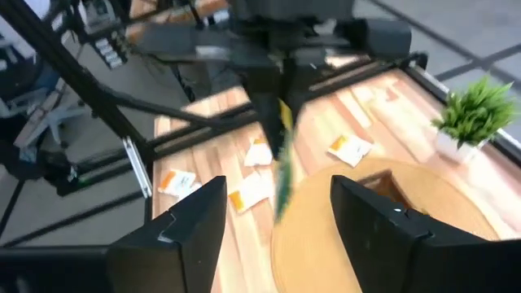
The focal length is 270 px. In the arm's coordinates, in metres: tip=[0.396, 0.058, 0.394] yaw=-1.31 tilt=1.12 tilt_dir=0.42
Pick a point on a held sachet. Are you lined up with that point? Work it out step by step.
Held sachet: pixel (282, 163)
Spot straight below the gripper: below the image
Gap right in the image ≈ -0.011 m
Gap up in the image ≈ 0.058 m
Image right, in the arm's axes = (cos(yaw), sin(yaw)) = (cos(-1.31), sin(-1.31)) = (0.258, -0.966)
Image up, in the arm's axes = (-sin(yaw), cos(yaw)) = (0.966, 0.258)
Move = gap right × image right + gap up × image up = -0.011 × (0.258, -0.966) + 0.058 × (0.966, 0.258) = (0.053, 0.026) m
Goal = tip + move = (0.396, 0.058) + (0.053, 0.026) = (0.449, 0.084) m
Length of the move = √(0.053² + 0.026²) = 0.059 m
Lined up (within 0.02 m)? 0.059 ≥ 0.02, so no
